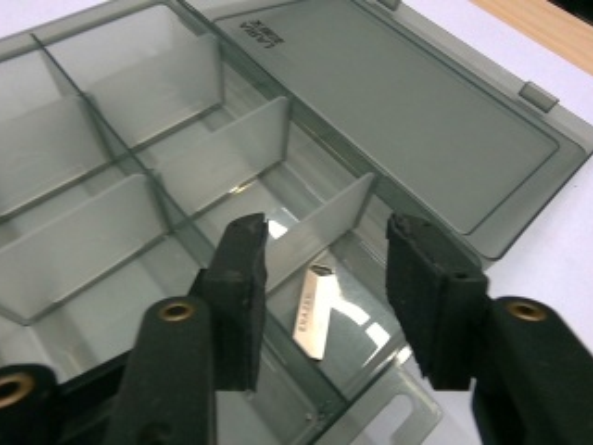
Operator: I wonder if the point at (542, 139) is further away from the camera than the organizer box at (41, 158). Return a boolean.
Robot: True
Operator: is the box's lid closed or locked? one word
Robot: Open
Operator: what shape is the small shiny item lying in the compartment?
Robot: It's a thin, narrow rectangular bar.
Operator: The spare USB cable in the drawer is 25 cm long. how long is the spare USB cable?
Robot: 25 cm
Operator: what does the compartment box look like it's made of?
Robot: translucent grey plastic
